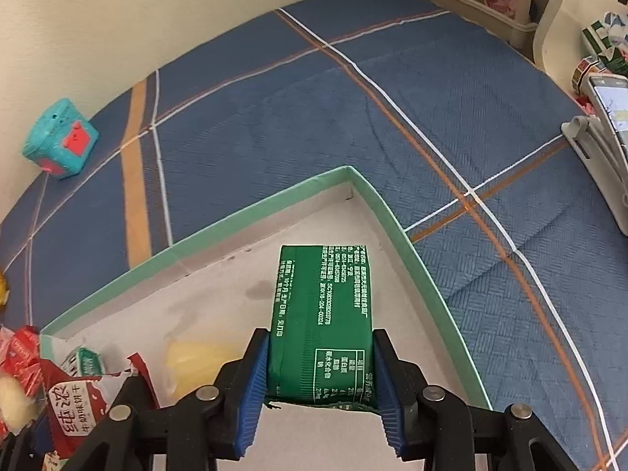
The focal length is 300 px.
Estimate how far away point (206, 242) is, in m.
0.175
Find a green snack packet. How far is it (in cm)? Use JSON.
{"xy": [320, 361], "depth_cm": 10.6}
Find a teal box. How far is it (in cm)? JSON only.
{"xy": [67, 154], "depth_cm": 26.2}
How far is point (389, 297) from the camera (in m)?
0.161
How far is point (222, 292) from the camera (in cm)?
18.3
